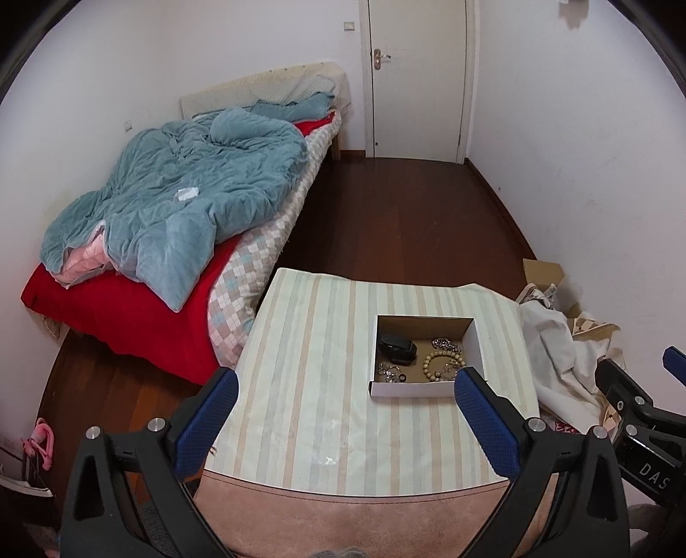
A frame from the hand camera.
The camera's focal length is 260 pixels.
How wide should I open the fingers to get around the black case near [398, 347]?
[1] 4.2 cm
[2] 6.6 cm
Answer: 2
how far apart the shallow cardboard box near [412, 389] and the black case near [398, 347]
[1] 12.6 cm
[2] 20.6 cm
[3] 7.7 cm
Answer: 3
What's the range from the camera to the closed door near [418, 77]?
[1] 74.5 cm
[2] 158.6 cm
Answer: 2
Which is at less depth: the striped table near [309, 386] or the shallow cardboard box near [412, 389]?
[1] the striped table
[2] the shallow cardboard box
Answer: 2
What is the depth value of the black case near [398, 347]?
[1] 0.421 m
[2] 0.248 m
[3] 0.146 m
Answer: 1
